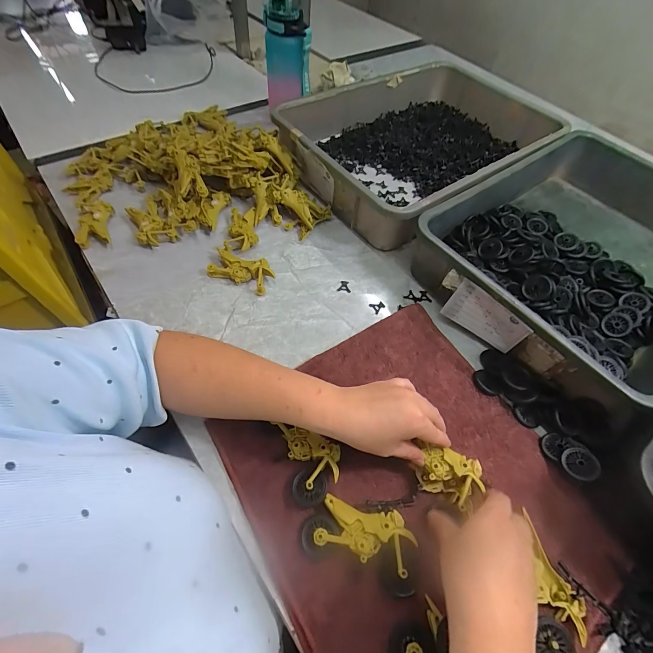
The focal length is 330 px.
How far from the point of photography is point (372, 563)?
12.51 inches

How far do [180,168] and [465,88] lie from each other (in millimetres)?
711

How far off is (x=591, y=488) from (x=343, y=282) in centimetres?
40.8

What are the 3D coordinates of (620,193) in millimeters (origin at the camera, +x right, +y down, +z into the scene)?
(596, -271, 669)

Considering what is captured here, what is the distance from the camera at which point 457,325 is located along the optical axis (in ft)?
1.629

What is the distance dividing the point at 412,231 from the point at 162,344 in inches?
16.96

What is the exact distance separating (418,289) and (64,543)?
0.498 m

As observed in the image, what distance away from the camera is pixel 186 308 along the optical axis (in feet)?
1.608

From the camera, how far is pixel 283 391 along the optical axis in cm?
31.8

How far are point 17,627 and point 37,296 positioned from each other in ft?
1.320

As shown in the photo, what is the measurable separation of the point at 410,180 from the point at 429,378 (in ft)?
1.452

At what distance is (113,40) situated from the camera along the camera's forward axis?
1.058m

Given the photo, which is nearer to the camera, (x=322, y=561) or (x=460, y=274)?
(x=322, y=561)

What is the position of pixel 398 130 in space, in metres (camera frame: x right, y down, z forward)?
(0.167, -0.454, 0.762)

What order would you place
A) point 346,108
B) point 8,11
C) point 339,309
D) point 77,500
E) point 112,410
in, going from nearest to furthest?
1. point 77,500
2. point 112,410
3. point 339,309
4. point 346,108
5. point 8,11

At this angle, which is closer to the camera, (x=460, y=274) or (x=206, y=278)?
(x=460, y=274)

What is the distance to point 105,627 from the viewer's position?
6.91 inches

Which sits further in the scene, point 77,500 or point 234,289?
point 234,289

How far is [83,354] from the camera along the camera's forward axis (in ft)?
0.883

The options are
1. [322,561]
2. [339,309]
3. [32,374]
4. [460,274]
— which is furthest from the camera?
[339,309]

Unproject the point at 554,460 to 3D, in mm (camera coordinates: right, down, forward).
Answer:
(273, 160, 394)

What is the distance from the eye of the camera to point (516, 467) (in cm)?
39.1

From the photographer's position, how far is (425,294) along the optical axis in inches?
20.96
